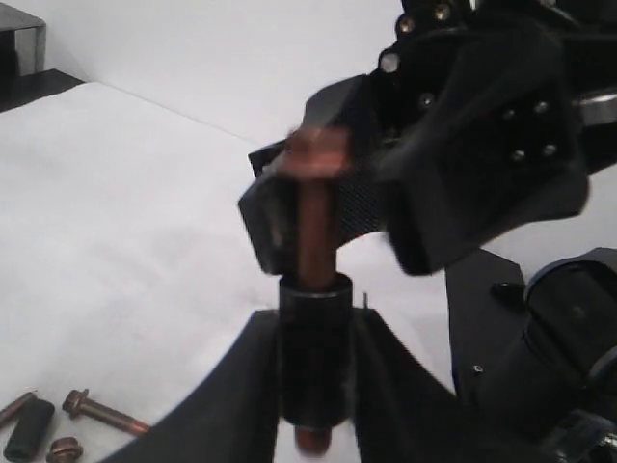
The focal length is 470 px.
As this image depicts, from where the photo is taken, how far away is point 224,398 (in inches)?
3.04

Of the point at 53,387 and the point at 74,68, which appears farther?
the point at 74,68

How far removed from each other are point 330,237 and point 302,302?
0.015m

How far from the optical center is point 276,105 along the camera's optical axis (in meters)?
0.610

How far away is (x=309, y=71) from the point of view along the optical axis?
579mm

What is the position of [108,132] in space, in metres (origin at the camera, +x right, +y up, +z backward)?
(-0.251, 0.098, -0.598)

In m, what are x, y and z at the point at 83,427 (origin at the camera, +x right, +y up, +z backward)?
(-0.146, -0.140, -0.310)

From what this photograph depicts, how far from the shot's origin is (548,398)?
327 millimetres

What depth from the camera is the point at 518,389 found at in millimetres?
344

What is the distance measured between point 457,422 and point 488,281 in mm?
547

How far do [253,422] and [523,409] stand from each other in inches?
13.09

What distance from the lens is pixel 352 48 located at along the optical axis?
555 millimetres

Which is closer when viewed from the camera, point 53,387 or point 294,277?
point 294,277

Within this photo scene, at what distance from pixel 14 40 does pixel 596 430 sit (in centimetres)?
71.9

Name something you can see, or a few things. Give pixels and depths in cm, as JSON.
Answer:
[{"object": "black sleeve", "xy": [313, 338], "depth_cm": 10.1}, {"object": "bolt", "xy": [315, 241], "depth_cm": 10.0}]

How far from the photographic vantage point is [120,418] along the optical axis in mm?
316

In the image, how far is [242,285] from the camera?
0.464 meters

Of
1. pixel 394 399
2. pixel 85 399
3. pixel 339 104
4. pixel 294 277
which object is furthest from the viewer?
pixel 85 399
